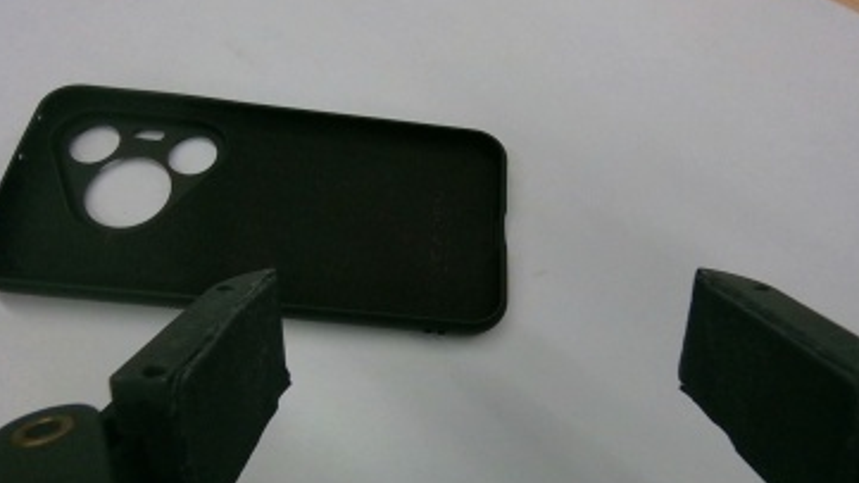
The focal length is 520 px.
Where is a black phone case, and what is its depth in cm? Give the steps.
Position in the image: (348, 201)
Edges: (0, 184), (502, 230)
Apparent size = √((502 - 0)² + (230 - 184)²) = 504 px
Actual size ≈ 17.2 cm
Distance from the camera = focal length · actual size / apparent size = 520 · 17.2 / 504 = 17.7 cm
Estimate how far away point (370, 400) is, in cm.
15.8
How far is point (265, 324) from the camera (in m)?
0.090
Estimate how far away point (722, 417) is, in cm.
8.8
